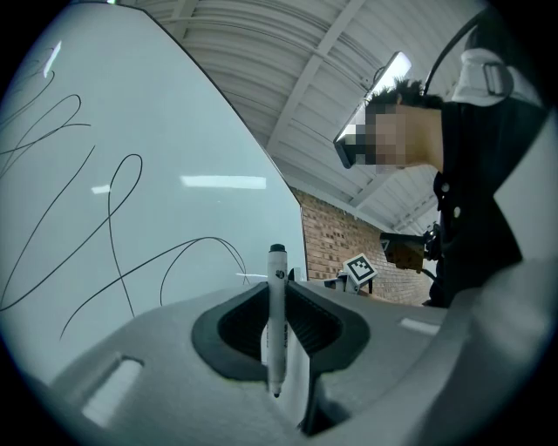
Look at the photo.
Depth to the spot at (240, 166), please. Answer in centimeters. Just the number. 30.9
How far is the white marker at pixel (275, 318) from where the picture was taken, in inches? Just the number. 3.8
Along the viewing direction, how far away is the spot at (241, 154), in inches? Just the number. 12.9
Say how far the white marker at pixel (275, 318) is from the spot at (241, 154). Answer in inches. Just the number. 14.4
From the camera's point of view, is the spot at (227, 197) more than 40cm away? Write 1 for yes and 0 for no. 0
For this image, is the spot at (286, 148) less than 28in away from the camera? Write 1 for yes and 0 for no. 0
